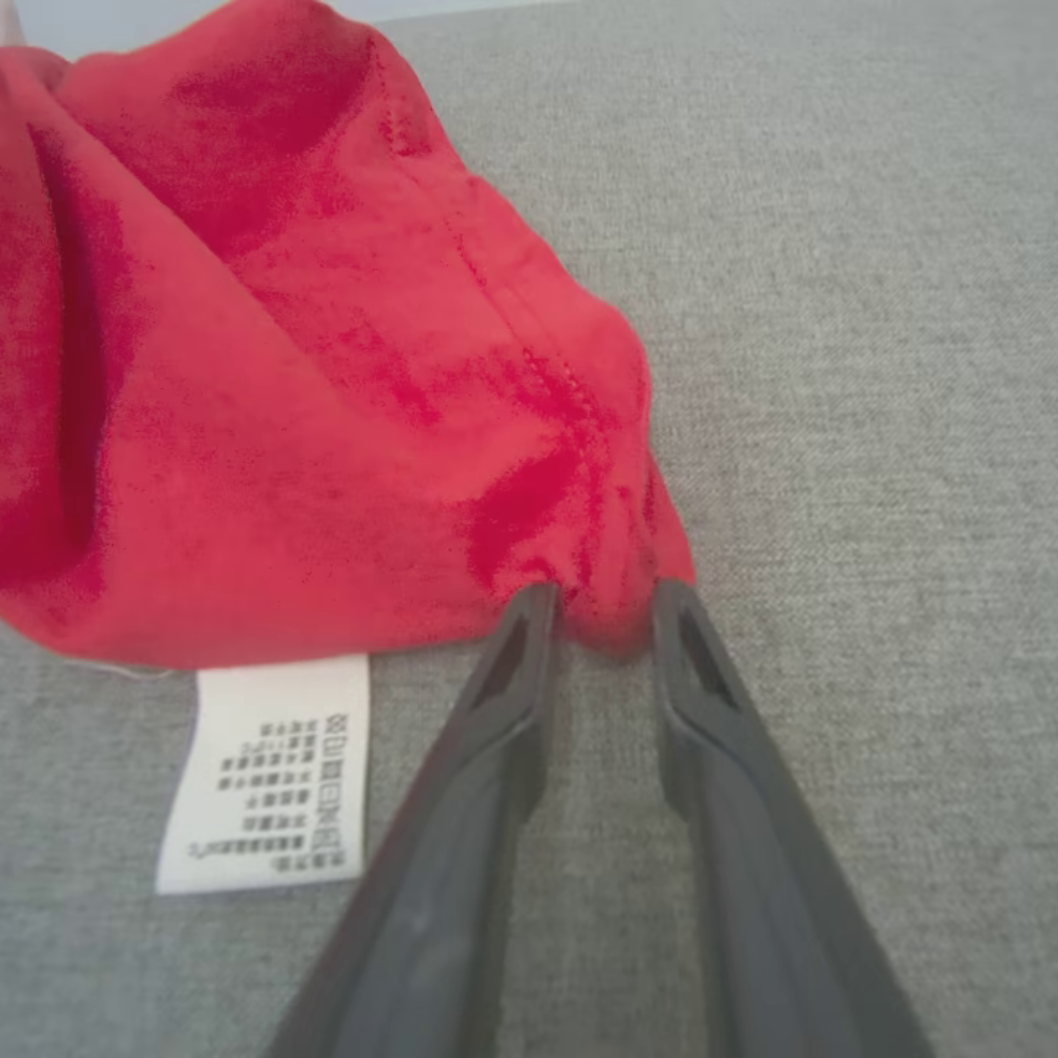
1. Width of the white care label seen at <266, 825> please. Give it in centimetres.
2.7 centimetres
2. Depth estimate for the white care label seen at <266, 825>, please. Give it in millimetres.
99 millimetres
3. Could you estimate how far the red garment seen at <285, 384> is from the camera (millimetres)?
116 millimetres
